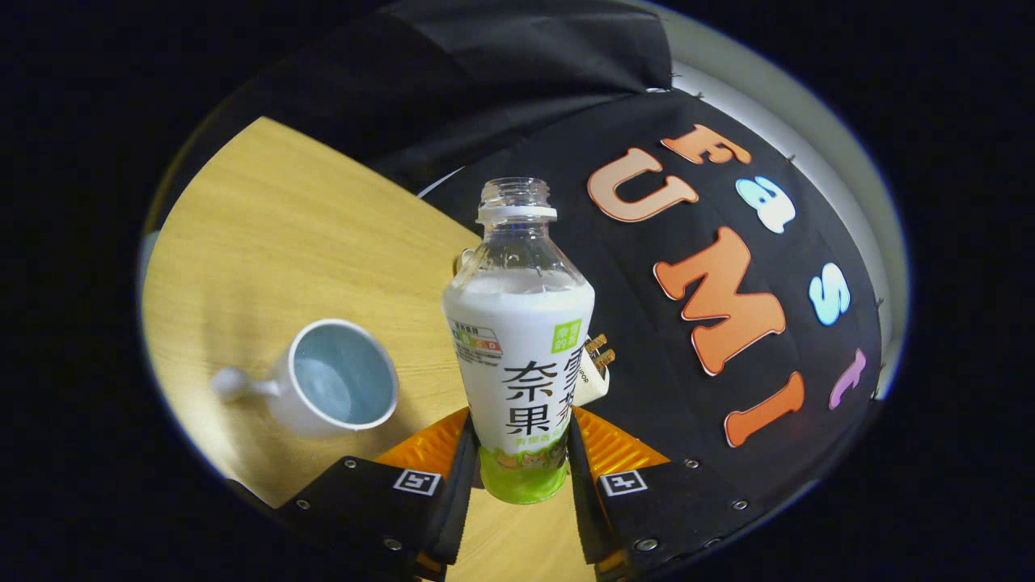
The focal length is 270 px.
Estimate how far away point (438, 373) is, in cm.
32.9
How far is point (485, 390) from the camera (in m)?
0.092
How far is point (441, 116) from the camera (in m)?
0.660
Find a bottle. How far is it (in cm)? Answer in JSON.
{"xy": [519, 296], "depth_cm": 7.8}
